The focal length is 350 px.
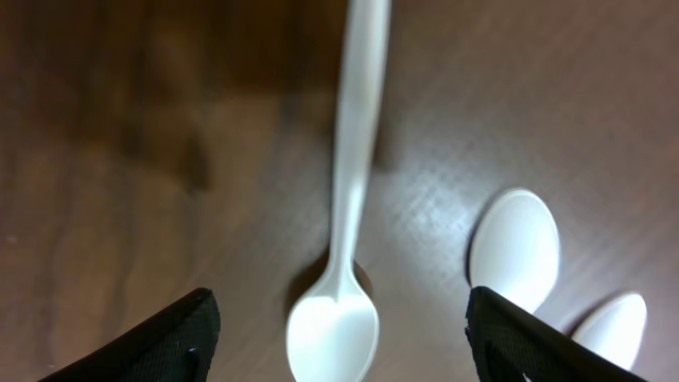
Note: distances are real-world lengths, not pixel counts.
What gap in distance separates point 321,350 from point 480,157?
0.349ft

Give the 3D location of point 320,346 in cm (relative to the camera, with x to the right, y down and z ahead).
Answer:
(-0.7, 7.0, 15.2)

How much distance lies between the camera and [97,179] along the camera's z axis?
0.370 ft

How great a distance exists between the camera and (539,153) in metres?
0.12

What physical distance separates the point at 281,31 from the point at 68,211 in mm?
95

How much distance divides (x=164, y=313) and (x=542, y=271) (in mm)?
145

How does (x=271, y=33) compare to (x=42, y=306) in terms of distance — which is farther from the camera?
(x=42, y=306)

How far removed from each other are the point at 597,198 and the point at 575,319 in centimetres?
7.0

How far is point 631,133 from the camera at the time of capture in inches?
4.71

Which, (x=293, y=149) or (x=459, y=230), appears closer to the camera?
(x=293, y=149)

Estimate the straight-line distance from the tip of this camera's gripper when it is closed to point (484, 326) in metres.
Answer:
0.04

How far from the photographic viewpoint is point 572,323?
16.6 cm

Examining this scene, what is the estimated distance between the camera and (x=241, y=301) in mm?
143

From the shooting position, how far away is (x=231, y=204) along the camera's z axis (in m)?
0.12

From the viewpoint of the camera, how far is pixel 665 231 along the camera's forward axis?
143mm

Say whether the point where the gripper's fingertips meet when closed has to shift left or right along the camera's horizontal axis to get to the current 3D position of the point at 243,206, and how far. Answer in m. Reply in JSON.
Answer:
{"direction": "left", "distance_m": 0.033}

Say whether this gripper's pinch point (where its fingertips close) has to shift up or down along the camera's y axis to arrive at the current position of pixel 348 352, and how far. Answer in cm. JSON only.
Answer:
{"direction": "down", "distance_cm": 4.0}

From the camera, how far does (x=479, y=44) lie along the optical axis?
102 mm

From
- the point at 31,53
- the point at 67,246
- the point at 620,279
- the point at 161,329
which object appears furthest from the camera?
the point at 620,279

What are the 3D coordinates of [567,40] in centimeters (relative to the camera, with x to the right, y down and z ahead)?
(7.0, -4.5, 10.4)

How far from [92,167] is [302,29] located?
0.264 ft

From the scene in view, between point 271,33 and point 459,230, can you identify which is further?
point 459,230

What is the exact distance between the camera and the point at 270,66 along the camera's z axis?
0.330ft

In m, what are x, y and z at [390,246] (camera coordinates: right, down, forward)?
(0.021, 0.022, 0.135)

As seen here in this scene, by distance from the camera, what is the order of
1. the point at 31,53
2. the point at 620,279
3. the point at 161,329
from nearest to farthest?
the point at 161,329
the point at 31,53
the point at 620,279

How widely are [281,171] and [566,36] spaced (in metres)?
0.10

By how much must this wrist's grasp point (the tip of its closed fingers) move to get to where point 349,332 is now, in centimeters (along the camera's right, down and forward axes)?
(0.6, 2.8, 5.6)
